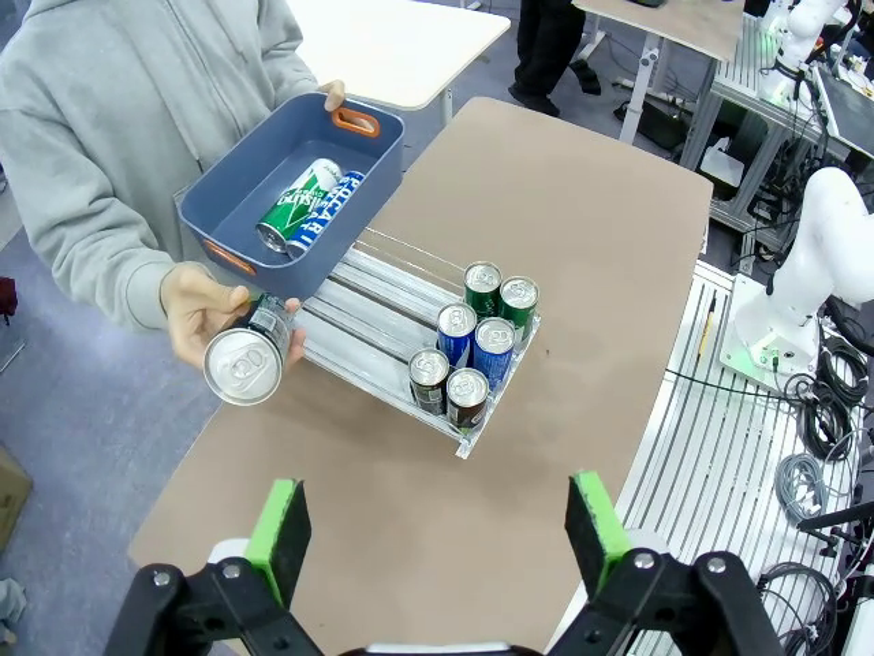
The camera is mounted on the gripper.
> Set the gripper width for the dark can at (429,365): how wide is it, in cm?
4.4
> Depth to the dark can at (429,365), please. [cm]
61.2
